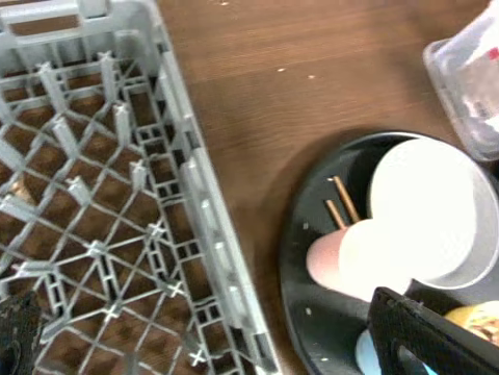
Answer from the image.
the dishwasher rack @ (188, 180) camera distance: 33.2 cm
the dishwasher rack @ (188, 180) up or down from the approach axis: down
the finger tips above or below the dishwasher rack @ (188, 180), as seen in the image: below
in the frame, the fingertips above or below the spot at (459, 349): above
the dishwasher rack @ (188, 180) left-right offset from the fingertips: left 1.8 cm
